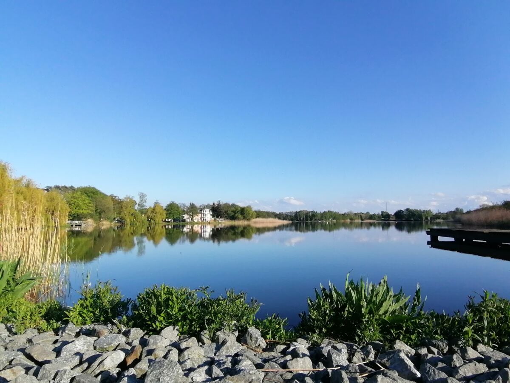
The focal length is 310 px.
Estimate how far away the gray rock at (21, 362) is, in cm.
280.9
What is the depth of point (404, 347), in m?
3.061
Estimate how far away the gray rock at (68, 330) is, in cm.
365.8
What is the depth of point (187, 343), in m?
3.180
